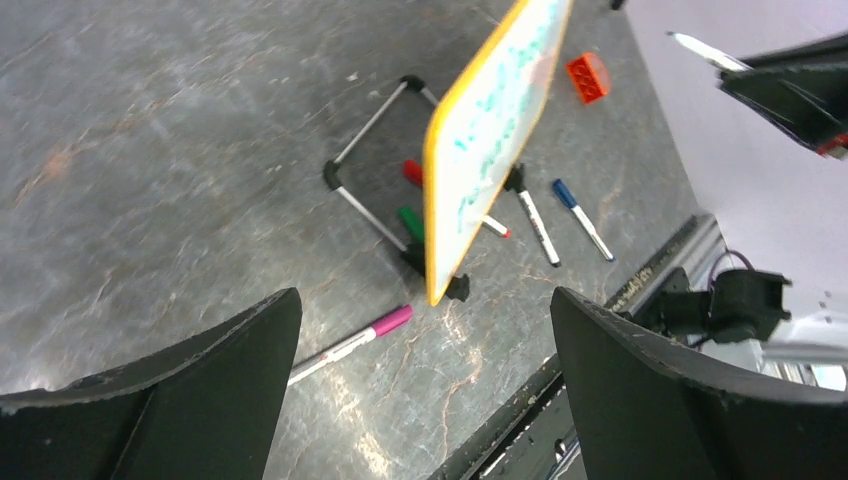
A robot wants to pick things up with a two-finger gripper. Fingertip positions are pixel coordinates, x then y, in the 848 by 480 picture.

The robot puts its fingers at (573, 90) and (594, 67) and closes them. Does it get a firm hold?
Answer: Yes

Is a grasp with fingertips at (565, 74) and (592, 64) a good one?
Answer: Yes

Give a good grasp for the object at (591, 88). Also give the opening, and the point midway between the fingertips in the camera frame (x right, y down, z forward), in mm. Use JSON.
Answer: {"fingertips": [[571, 53], [597, 106]], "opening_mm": 84, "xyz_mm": [219, -232, 617]}

